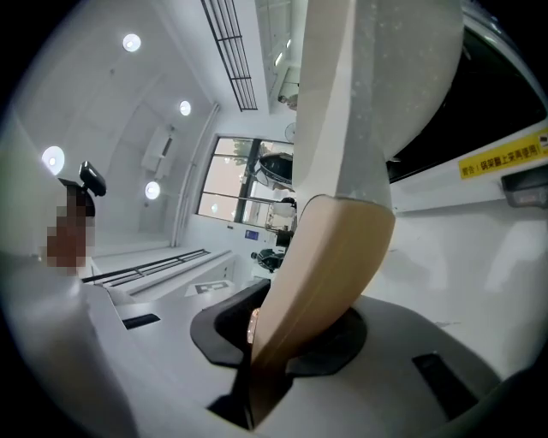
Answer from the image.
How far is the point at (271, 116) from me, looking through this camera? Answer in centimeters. I'd say 442.3 cm.
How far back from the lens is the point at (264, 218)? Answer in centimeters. Estimated at 452.6 cm.
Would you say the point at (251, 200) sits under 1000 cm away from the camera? Yes.
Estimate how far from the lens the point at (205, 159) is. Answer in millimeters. The camera is 4461 mm from the point at (205, 159).
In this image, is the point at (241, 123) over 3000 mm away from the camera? Yes.
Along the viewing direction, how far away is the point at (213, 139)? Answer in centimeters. That's 460.5 cm.
